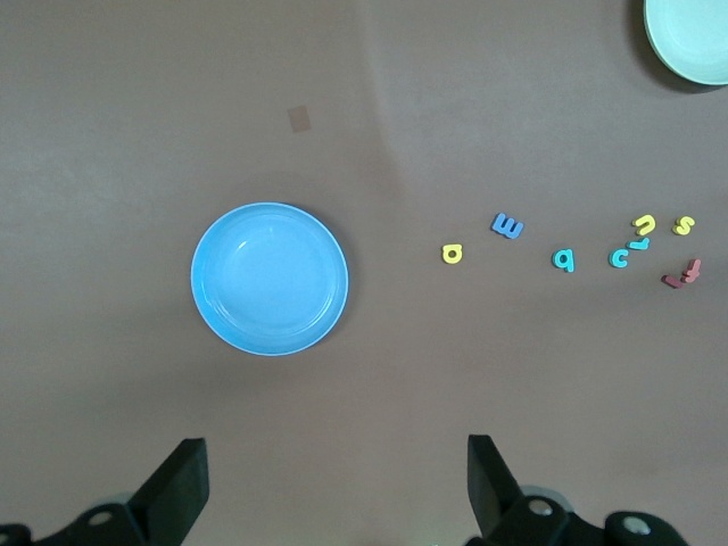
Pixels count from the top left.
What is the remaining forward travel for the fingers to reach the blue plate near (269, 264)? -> 41.5 cm.
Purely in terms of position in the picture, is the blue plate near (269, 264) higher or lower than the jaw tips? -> Higher.
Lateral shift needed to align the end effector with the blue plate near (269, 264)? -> 11.9 cm to the left.
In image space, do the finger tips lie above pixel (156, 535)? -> Yes.
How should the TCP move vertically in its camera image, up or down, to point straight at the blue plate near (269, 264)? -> Up.
